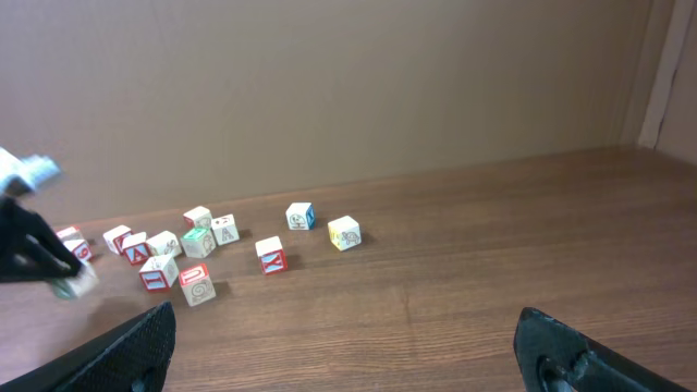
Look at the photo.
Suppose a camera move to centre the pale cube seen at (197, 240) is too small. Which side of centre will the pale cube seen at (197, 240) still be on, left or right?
Left

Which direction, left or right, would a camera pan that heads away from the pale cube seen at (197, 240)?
Right

